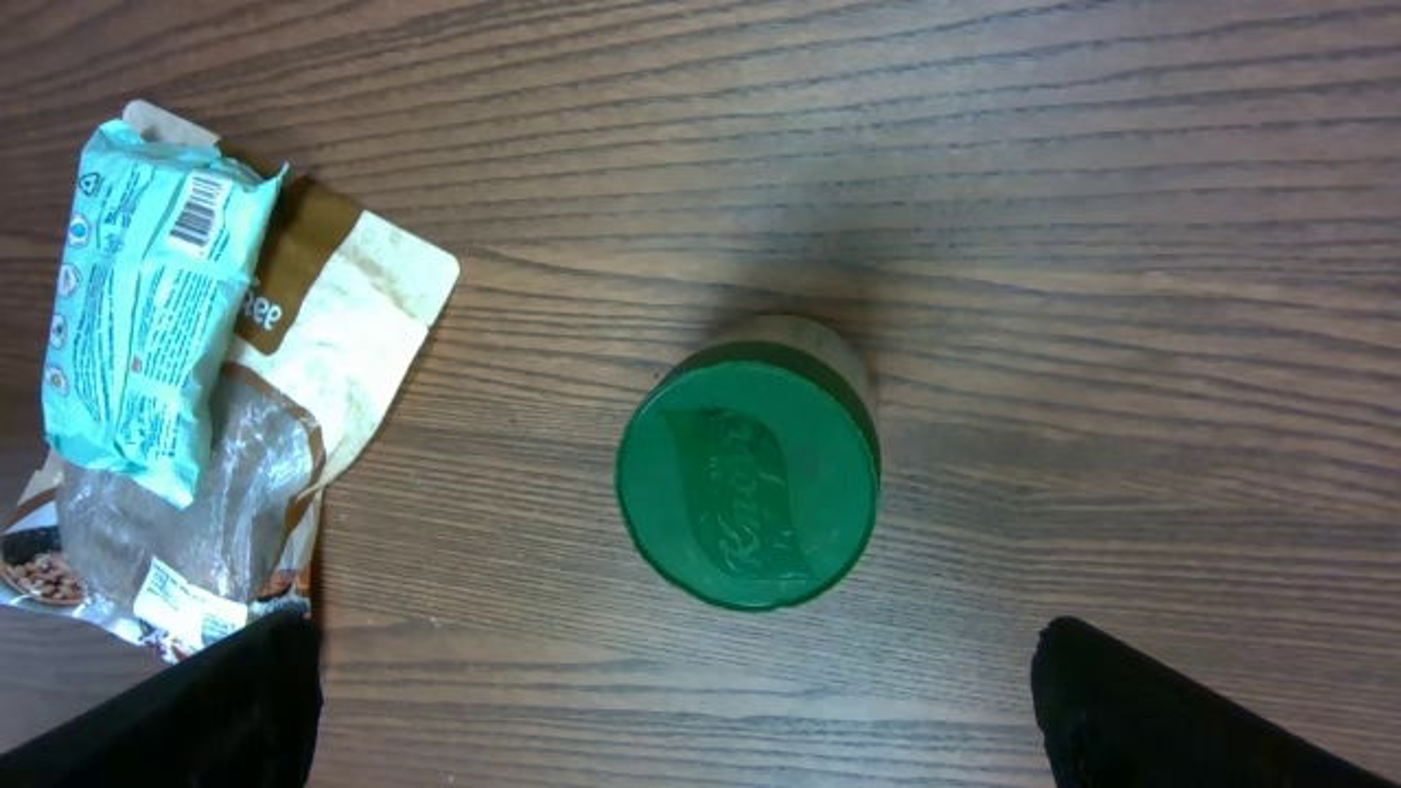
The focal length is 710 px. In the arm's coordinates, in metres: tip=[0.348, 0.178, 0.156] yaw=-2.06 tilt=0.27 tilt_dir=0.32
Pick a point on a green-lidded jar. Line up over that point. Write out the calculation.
Green-lidded jar: at (751, 445)
Going straight down, the gripper lands at: (760, 461)
Error right in the image: about -0.002 m
Error up in the image: about 0.004 m
Image right, in the arm's axes = (cos(yaw), sin(yaw)) = (cos(-2.06), sin(-2.06)) = (-0.470, -0.883)
Image up, in the arm's axes = (-sin(yaw), cos(yaw)) = (0.883, -0.470)
Move = error right * image right + error up * image up = -0.002 * (-0.470, -0.883) + 0.004 * (0.883, -0.470) = (0.004, 0.000) m
Target = tip + move = (0.348, 0.178) + (0.004, 0.000) = (0.352, 0.178) m
Distance to move = sqrt(0.004^2 + 0.000^2) = 0.004 m
Lined up already (within 0.02 m)? 0.004 < 0.02, so yes
